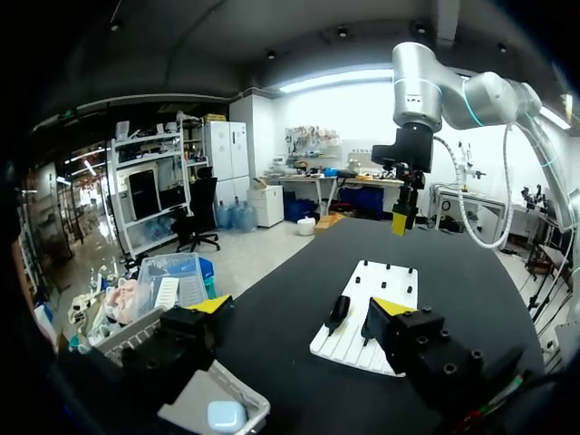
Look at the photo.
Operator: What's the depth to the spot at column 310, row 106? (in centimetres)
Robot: Maybe 314.6 centimetres.
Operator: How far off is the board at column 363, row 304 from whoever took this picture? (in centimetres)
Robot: It's 33.4 centimetres away.
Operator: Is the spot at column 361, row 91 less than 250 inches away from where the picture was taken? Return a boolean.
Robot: True
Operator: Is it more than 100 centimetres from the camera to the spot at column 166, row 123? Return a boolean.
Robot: True
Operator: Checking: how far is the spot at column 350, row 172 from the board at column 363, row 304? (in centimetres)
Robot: It comes to 257.3 centimetres.
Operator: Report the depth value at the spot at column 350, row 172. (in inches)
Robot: 104.5 inches or so.
